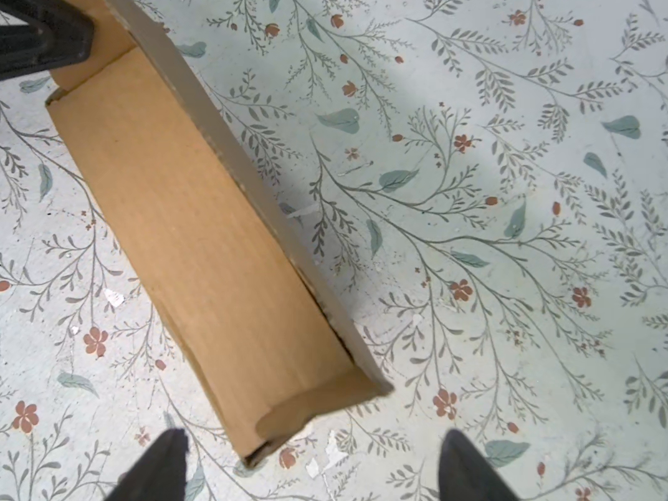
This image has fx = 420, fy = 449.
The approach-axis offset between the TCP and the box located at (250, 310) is 60 millimeters.
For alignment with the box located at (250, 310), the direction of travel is left.
